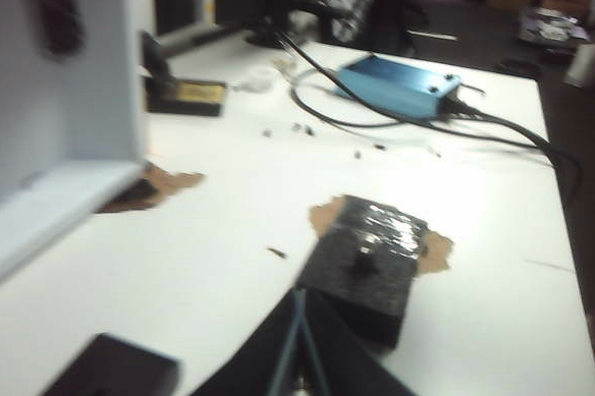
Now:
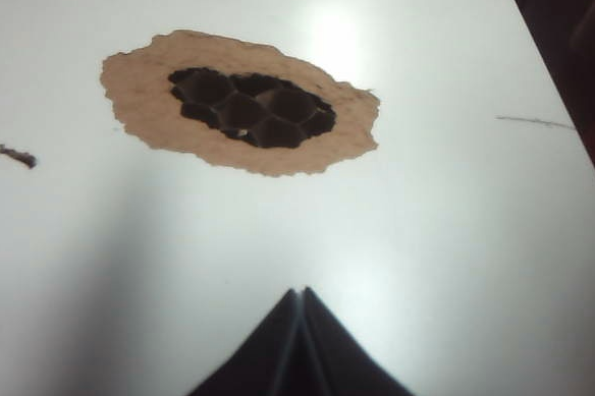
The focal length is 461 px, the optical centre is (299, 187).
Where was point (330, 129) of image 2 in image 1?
[424, 256]
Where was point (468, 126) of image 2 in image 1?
[505, 263]
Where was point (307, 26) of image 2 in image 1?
[414, 195]
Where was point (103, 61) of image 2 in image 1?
[308, 208]
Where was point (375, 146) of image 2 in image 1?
[449, 267]
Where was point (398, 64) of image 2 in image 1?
[467, 222]
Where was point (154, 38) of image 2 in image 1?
[333, 198]
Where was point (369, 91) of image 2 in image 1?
[448, 237]
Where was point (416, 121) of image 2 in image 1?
[473, 256]
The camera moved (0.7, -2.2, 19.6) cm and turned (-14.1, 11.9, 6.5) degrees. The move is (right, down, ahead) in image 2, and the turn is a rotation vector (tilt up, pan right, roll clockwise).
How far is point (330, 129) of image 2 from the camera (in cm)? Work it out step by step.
Match in image 1: (424, 256)
Lens distortion: small
Corrected for the turn = (424, 256) rotated by (14.1, -11.9, -6.5) degrees = (325, 133)
Parallax in x = 325 − 330 = -5 px, too small to triangulate
Depth by eye ≈ 20.6 cm
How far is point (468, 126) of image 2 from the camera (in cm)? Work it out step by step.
Match in image 1: (505, 263)
Lens distortion: small
Corrected for the turn = (505, 263) rotated by (14.1, -11.9, -6.5) degrees = (398, 130)
Parallax in x = 398 − 468 = -70 px
Pixels from centre = 398 − 299 = 99 px
Depth = (focal length × move right − pixels from centre × move ahead) ÷ parallax = (461 × 0.7 − 99 × 19.6) ÷ (-70) = (322.7 − 1940.4) ÷ (-70) = -1617.7 ÷ (-70) = 23.1 cm
